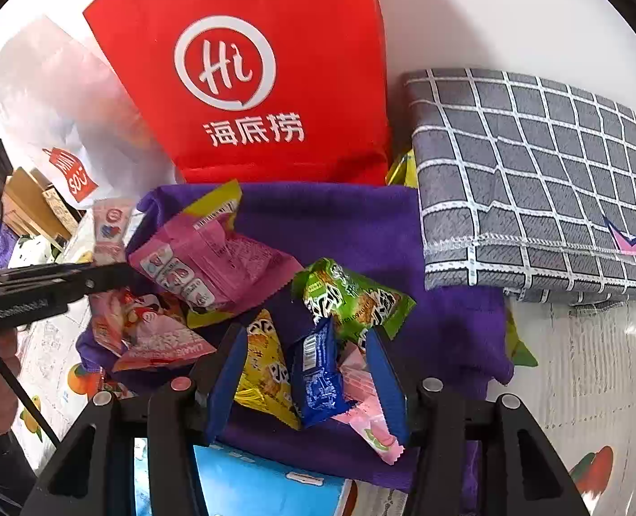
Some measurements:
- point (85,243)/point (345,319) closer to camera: point (345,319)
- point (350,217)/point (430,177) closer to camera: point (430,177)
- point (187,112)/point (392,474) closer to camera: point (392,474)
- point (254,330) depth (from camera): 18.1 centimeters
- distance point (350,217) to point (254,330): 12.5 centimeters
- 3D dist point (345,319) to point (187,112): 21.4 centimeters
